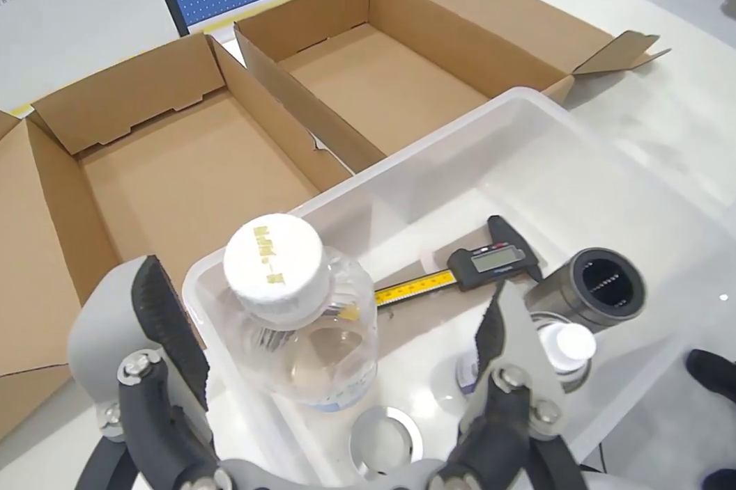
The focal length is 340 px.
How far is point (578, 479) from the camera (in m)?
0.074
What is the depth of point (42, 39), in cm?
154.5
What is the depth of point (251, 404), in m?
0.164
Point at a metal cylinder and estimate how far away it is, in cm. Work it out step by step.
Location: (581, 283)
Edge pixels: (563, 264), (610, 326)
Size in pixels = √((610 - 563)² + (326 - 264)²) = 78 px
True size ≈ 4.7 cm
Depth = focal length · true size / size in pixels = 340 · 4.7 / 78 = 20.5 cm
